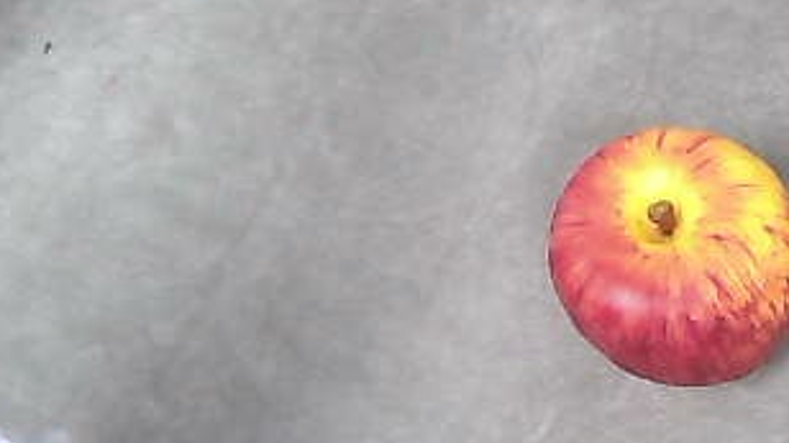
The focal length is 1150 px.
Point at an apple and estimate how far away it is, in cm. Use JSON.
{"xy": [680, 239], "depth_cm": 30.7}
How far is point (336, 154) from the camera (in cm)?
43.0
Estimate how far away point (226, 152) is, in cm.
44.8
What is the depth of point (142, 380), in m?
0.424
